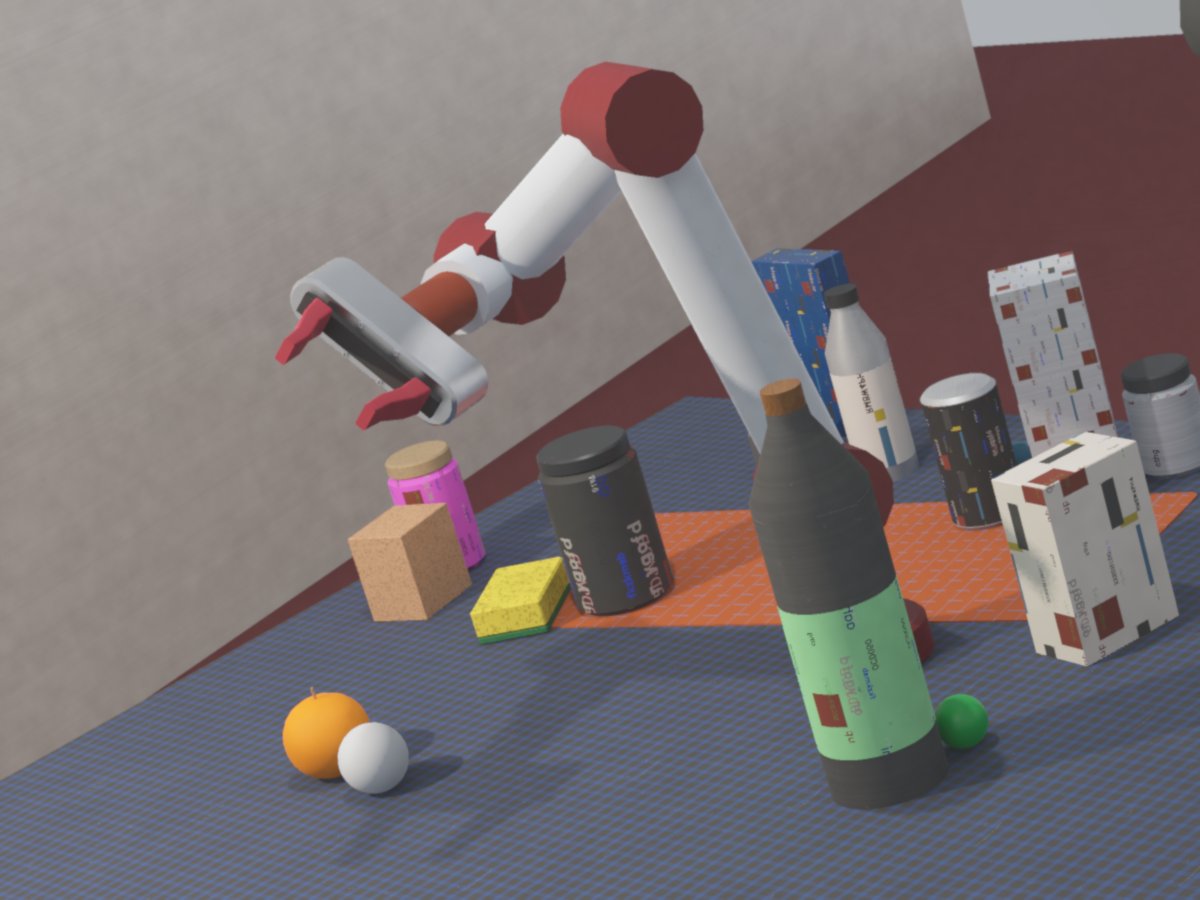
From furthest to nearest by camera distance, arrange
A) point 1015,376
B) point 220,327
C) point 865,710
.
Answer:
1. point 220,327
2. point 1015,376
3. point 865,710

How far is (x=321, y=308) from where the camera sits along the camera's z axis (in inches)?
93.87

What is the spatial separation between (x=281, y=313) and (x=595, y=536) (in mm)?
3218

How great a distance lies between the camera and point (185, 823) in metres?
2.653

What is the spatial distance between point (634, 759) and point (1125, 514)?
425 millimetres

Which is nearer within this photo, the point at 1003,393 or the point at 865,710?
the point at 865,710

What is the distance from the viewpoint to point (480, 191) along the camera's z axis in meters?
6.394

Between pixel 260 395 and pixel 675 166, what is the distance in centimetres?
358.4

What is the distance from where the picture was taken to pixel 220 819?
2640 millimetres

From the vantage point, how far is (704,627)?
2.740 metres

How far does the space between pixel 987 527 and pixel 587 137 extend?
0.593 metres

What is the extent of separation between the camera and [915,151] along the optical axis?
25.051ft

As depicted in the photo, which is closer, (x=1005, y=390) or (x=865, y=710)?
(x=865, y=710)

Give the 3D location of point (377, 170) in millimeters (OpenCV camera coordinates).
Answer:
(-425, -534, 6160)

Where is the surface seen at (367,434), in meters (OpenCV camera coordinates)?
(-0.441, -0.029, 6.113)

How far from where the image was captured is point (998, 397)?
275.1cm

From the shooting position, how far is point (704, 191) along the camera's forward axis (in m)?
2.407
